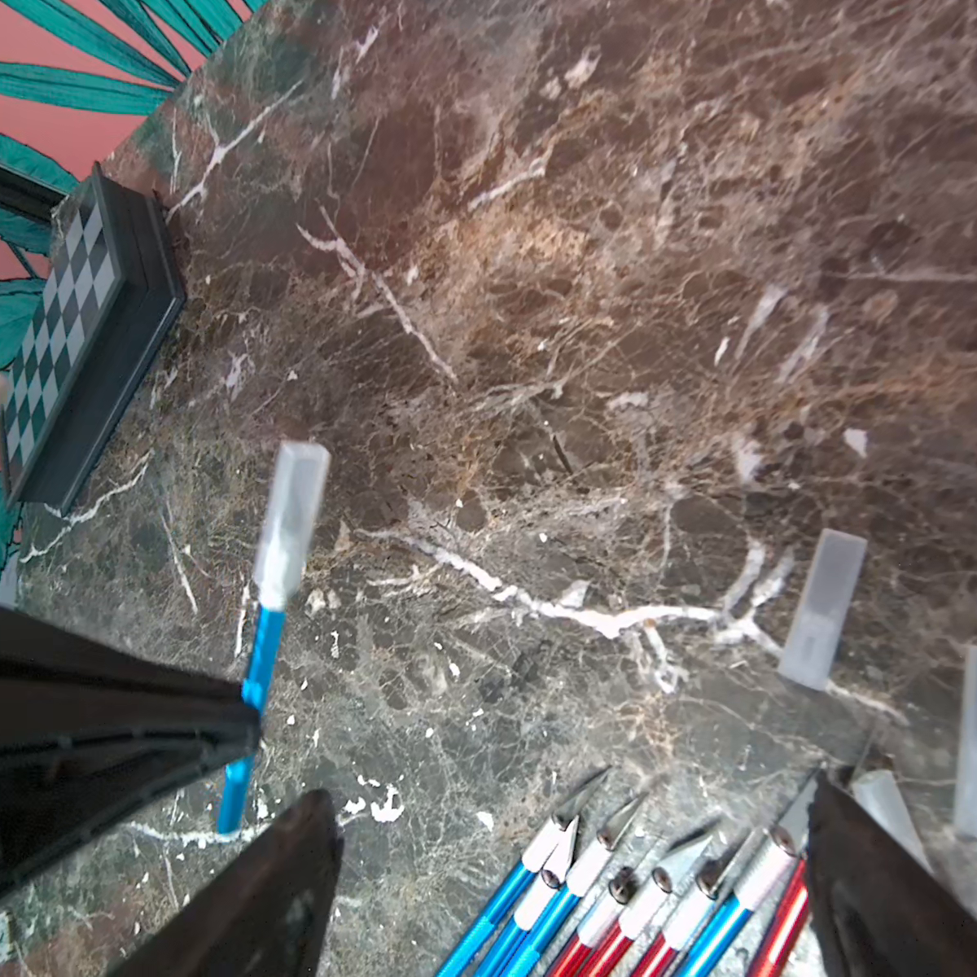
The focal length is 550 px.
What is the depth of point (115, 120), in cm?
51.0
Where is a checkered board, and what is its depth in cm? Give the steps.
Location: (77, 296)
Endpoints: (11, 478), (105, 207)
Apparent size = sqrt((105 - 11)**2 + (478 - 207)**2) = 287 px
True size ~ 23.1 cm
Distance from the camera = focal length * true size / apparent size = 550 * 23.1 / 287 = 44.3 cm
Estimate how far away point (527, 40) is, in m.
0.24
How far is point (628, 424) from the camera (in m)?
0.20
